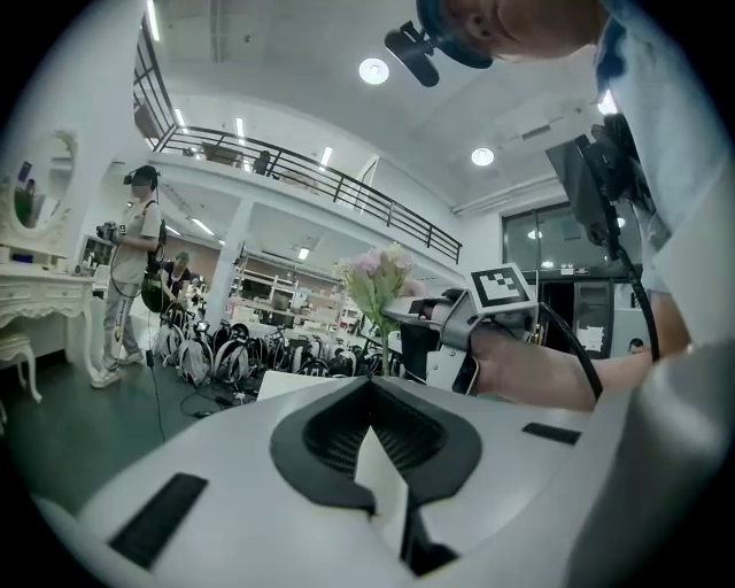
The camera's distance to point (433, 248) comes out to 431 cm.
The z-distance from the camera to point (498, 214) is 380 cm.
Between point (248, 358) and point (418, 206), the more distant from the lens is point (418, 206).
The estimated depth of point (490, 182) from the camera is 376 cm.
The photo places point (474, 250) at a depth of 429 cm.
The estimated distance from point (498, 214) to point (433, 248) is 213 cm.
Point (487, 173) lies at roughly 360 cm from the camera.
